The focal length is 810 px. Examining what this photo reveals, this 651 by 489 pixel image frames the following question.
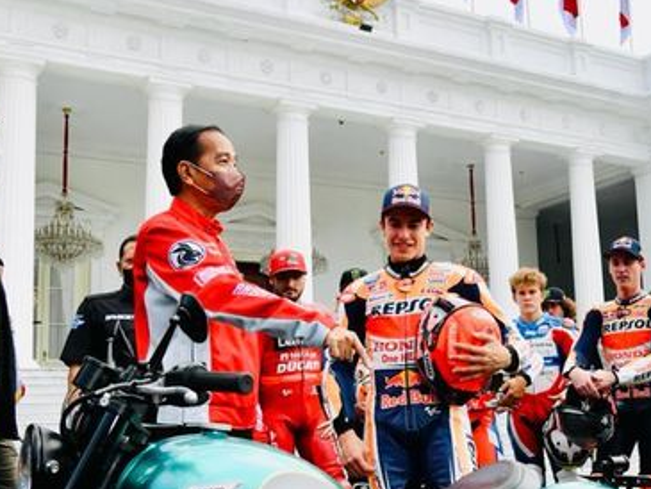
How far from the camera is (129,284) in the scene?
4.85 metres

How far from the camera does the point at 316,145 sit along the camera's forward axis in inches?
838

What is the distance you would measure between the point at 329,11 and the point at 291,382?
49.5 ft

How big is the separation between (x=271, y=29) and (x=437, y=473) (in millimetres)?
14547

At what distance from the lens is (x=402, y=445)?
375cm

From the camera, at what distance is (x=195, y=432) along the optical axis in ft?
6.84

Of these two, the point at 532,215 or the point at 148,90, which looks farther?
the point at 532,215

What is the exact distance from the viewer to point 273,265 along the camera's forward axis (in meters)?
6.05

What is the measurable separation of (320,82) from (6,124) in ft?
20.5

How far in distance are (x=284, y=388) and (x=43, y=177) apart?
1657 cm

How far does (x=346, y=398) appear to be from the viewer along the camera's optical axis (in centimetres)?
385

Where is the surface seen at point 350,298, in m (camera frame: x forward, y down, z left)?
(4.04, 0.27, -0.13)

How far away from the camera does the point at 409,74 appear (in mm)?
18930

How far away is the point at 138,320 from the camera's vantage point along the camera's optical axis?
2.66 metres

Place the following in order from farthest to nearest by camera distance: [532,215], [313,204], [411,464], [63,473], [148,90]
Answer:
[532,215] → [313,204] → [148,90] → [411,464] → [63,473]

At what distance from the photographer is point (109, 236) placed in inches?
797

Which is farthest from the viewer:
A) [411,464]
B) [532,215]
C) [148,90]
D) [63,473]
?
[532,215]

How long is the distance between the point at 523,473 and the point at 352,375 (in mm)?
1573

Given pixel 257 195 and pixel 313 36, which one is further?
pixel 257 195

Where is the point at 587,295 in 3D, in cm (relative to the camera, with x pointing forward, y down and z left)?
(2009, 129, -670)

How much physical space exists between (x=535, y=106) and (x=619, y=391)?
53.3ft

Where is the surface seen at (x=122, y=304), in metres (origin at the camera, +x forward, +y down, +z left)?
(5.04, 0.36, 1.20)

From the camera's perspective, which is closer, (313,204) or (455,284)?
(455,284)
